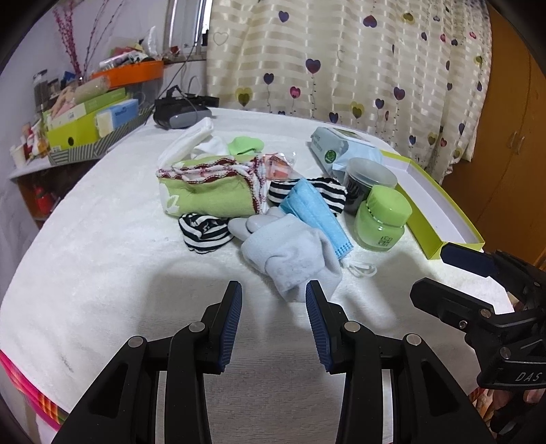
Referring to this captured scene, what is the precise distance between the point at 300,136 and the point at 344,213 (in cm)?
28.3

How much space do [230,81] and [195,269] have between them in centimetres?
69.2

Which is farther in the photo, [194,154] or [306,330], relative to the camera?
[194,154]

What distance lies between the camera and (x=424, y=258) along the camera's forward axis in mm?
218

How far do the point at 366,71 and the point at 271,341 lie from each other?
36.59 inches

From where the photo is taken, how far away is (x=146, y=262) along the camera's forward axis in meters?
0.167

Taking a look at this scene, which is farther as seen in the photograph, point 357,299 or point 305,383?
point 357,299

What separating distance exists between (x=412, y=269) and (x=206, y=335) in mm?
228

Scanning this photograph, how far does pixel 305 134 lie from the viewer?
0.469 metres

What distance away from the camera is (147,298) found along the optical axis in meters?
0.143

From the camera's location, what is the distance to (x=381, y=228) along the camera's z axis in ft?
0.634

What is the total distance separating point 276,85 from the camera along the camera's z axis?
0.634 metres

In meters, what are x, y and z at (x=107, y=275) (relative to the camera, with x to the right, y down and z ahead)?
(-0.152, 0.040, 0.147)

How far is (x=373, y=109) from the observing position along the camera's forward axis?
0.697 meters

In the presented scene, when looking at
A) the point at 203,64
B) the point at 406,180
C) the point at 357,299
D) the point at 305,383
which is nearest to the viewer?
the point at 305,383

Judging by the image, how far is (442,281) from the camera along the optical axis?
0.193 meters

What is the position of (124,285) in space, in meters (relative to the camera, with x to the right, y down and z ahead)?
(-0.128, 0.046, 0.145)

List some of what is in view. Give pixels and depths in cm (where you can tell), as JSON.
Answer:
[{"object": "blue face mask", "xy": [314, 212], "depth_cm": 18.8}, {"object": "green jar", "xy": [383, 218], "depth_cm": 18.7}, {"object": "cluttered shelf", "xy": [85, 116]}]
